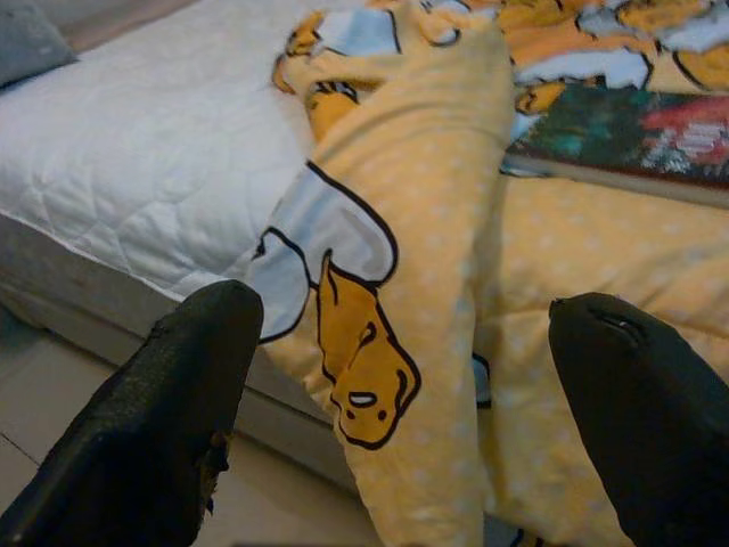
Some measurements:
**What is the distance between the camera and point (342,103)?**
It's about 48.2 centimeters away.

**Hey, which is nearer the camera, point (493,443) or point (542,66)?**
Going with point (493,443).

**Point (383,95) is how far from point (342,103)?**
It's about 5.8 centimeters.

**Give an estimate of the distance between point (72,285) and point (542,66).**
Close to 82.7 centimeters.

